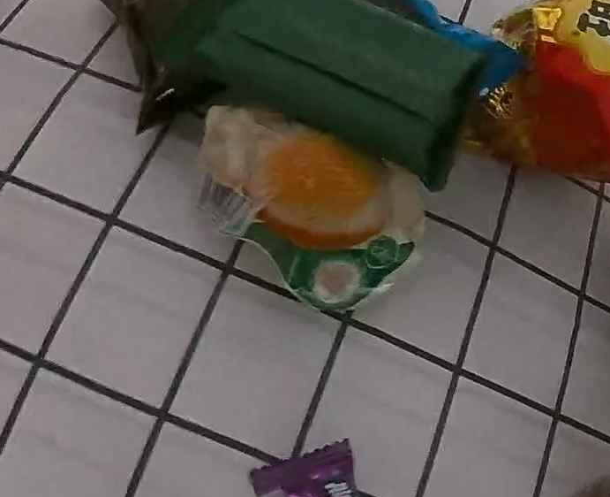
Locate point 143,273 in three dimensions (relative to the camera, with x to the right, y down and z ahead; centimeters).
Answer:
(-4.7, 0.6, 18.8)

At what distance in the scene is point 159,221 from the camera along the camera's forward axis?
0.196 meters

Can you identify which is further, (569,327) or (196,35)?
(569,327)

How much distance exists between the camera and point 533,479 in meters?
0.188

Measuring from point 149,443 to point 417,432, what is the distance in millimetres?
77

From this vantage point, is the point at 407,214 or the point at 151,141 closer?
the point at 407,214

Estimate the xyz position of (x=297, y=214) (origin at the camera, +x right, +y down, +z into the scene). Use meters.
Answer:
(-0.002, -0.009, 0.174)

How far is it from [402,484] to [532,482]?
0.044 m

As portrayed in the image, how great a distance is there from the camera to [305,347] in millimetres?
189

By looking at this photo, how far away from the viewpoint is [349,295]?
0.593ft

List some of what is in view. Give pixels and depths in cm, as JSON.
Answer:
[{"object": "jelly cup", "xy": [327, 210], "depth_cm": 17.5}]

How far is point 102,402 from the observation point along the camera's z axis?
170mm

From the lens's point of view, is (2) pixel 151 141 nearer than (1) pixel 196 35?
No

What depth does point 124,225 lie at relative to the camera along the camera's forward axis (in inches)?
7.59

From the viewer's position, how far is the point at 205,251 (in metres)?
0.195

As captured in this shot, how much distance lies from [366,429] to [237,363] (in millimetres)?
42

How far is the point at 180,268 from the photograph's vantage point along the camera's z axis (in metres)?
0.191

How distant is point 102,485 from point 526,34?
19.0cm
